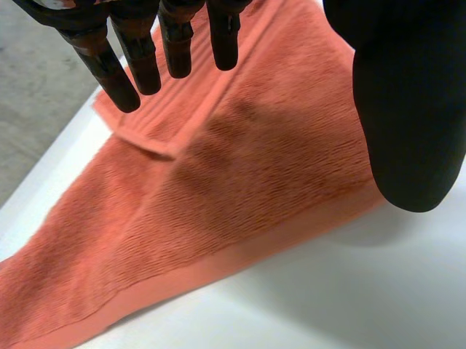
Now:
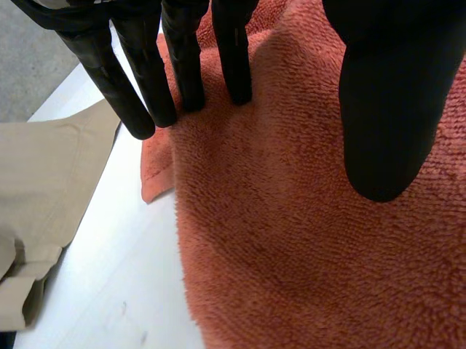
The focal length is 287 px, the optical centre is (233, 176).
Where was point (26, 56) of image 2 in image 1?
out of view
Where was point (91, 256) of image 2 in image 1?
out of view
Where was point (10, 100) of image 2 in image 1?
out of view
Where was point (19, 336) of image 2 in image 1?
out of view
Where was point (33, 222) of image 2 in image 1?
out of view
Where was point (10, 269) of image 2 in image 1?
out of view
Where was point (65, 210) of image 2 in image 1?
out of view
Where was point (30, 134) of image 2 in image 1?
out of view
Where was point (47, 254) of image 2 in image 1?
out of view
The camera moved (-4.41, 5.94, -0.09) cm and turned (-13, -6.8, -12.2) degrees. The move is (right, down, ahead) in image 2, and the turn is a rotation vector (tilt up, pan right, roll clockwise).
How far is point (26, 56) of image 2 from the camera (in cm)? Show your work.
In image 1: out of view, so can't triangulate
Depth by eye ≈ 53.1 cm
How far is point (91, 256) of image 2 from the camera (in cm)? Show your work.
In image 1: out of view, so can't triangulate
Depth by eye ≈ 18.8 cm
